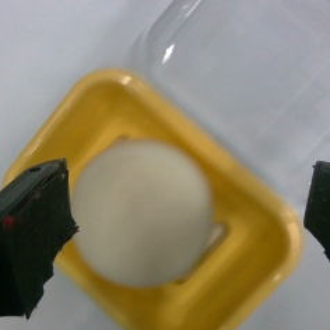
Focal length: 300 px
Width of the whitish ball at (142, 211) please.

6.5 cm or so.

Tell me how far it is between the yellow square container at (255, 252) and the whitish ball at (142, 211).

approx 6.7 cm

